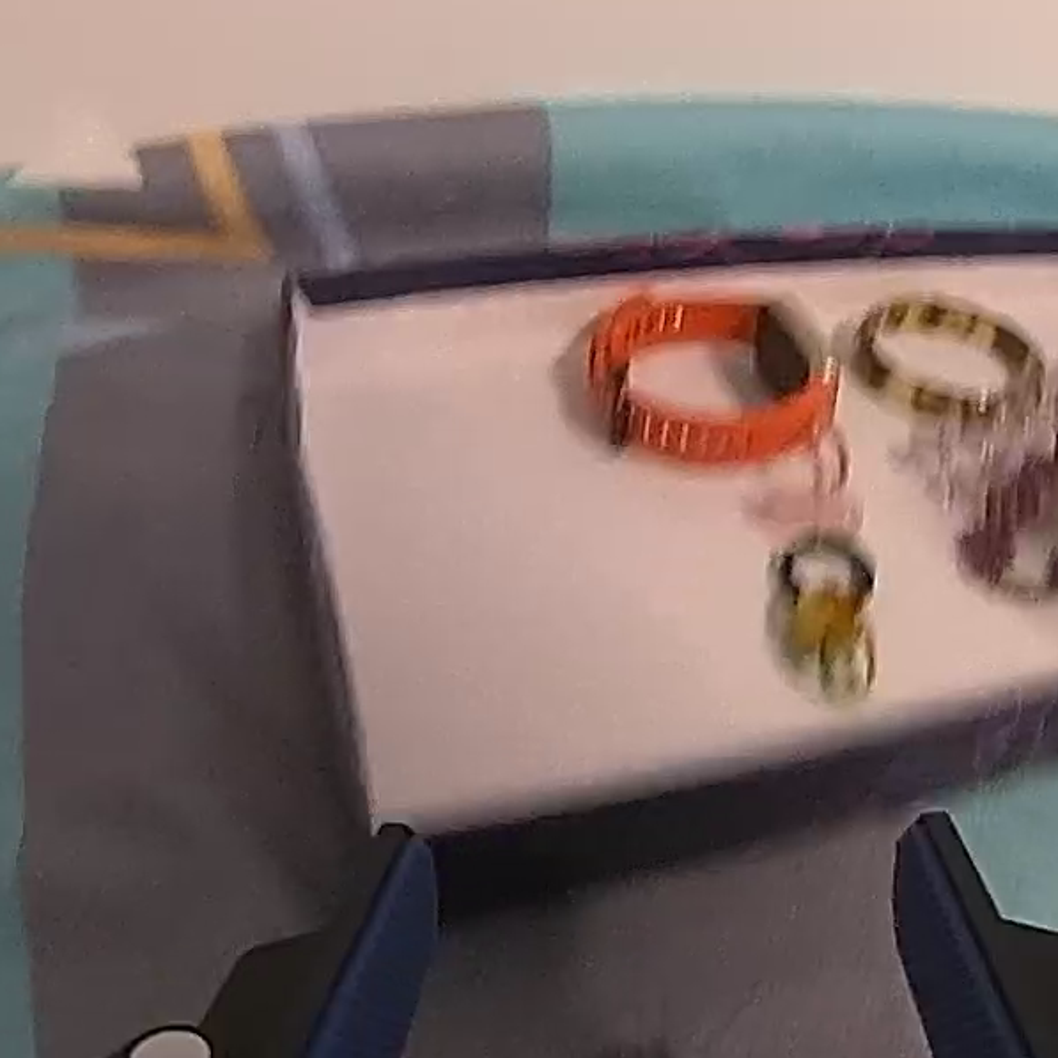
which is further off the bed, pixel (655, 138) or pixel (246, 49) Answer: pixel (246, 49)
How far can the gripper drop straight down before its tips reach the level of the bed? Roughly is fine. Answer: 5 cm
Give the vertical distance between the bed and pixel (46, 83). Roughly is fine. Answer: 7 cm
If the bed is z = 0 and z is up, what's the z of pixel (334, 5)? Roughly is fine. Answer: 8 cm
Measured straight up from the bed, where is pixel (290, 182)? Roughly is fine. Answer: 3 cm
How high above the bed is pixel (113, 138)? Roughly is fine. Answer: 5 cm
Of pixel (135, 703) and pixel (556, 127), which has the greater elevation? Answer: pixel (556, 127)
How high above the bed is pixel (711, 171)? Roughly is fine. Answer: 2 cm
